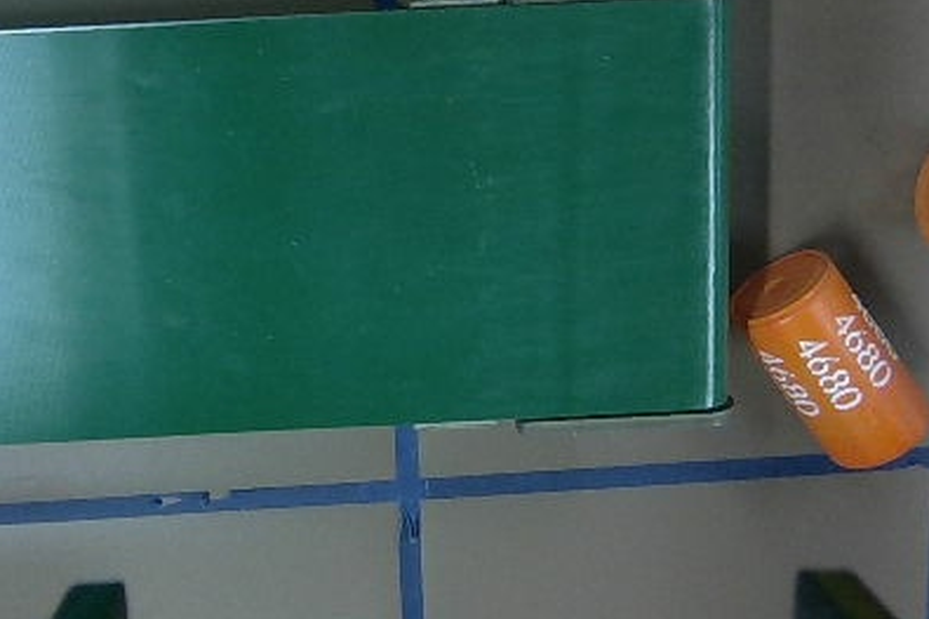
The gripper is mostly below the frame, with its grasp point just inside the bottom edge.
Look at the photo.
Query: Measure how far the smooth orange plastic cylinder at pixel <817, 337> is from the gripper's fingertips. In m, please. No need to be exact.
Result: 0.31
